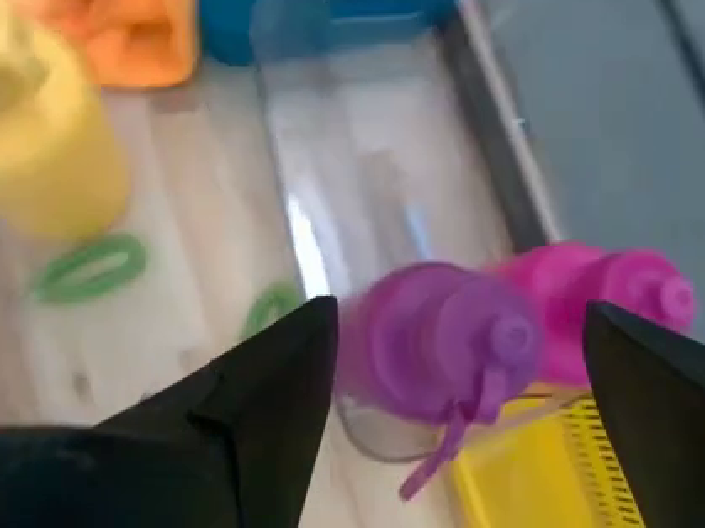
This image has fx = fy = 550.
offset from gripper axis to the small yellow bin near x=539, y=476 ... right by 0.080 metres, then down by 0.248 metres
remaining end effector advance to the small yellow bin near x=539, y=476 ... 0.207 metres
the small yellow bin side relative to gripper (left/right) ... right
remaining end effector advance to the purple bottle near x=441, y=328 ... 0.076 metres
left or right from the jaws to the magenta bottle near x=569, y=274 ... right
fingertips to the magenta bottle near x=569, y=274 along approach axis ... 0.143 metres
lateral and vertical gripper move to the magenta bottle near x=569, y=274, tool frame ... right by 0.065 metres, then down by 0.058 metres
